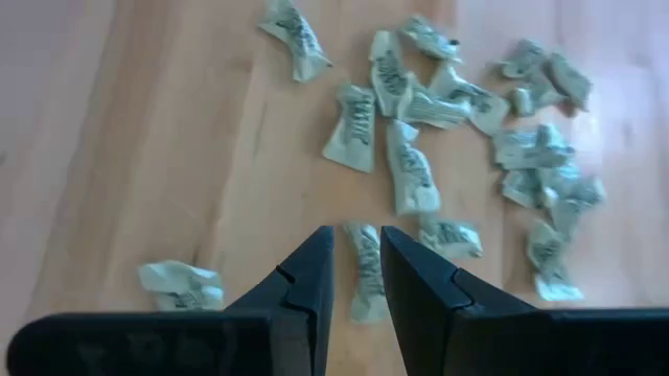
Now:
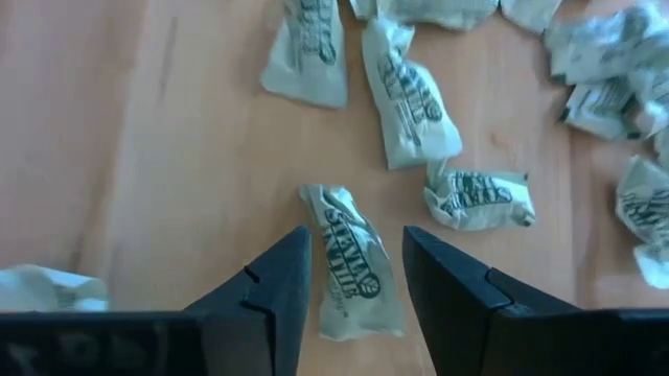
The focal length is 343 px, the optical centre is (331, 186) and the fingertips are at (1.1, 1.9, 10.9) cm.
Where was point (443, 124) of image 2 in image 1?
[431, 190]
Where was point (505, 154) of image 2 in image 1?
[465, 210]
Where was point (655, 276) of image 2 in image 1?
[546, 293]
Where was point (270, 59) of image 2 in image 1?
[330, 139]
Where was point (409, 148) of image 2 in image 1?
[410, 203]
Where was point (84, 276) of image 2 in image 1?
[209, 270]
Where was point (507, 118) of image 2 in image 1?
[467, 188]
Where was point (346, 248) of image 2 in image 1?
[374, 263]
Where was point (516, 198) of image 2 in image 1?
[472, 240]
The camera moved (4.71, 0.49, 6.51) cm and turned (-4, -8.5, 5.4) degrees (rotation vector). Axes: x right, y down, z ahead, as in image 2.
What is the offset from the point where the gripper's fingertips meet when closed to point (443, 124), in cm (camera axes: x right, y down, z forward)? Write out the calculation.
Match in image 1: (431, 190)
Lens distortion: small
Corrected for the turn = (431, 190) rotated by (4, 8.5, -5.4) degrees = (488, 153)
Parallax in x = 488 - 443 = 45 px
Pixels from centre = 488 - 331 = 157 px
Depth = (focal length × move right - pixels from centre × move ahead) / parallax = (343 × 4.71 - 157 × 6.51) / 45 = (1615.53 - 1022.07) / 45 = 593.46 / 45 = 13.2 cm
Right of the camera = (x - centre x) × depth / focal length = (443 - 331) × 13.2 / 343 = 4.3 cm
Down from the camera = (y - centre y) × depth / focal length = (124 - 186) × 13.2 / 343 = -2.4 cm
From the fingertips = (right, down, depth) - fingertips = (4.3, -2.4, 13.2) - (1.1, 1.9, 10.9) = (3.2, -4.3, 2.3) cm
Between the fingers? no
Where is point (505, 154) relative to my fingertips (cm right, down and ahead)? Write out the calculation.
Match in image 1: (465, 210)
Lens distortion: small
Corrected for the turn = (465, 210) rotated by (4, 8.5, -5.4) degrees = (528, 171)
Parallax in x = 528 - 505 = 23 px
Pixels from centre = 528 - 331 = 197 px
Depth = (focal length × move right - pixels from centre × move ahead) / parallax = (343 × 4.71 - 197 × 6.51) / 23 = (1615.53 - 1282.47) / 23 = 333.06 / 23 = 14.5 cm
Right of the camera = (x - centre x) × depth / focal length = (505 - 331) × 14.5 / 343 = 7.4 cm
Down from the camera = (y - centre y) × depth / focal length = (154 - 186) × 14.5 / 343 = -1.4 cm
From the fingertips = (right, down, depth) - fingertips = (7.4, -1.4, 14.5) - (1.1, 1.9, 10.9) = (6.3, -3.3, 3.6) cm
Between the fingers? no
